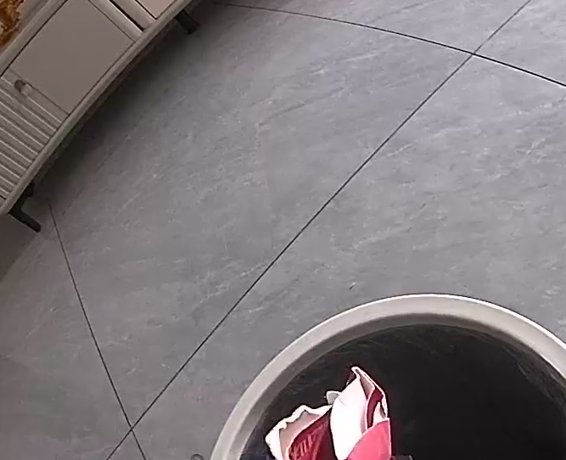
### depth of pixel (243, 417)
301 millimeters

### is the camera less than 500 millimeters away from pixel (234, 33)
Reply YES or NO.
NO

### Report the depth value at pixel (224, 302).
768 millimeters

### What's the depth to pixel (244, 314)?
730 millimeters

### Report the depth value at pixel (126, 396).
790 millimeters

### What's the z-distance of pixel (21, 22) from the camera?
1274 millimeters

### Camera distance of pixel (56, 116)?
1310 millimeters

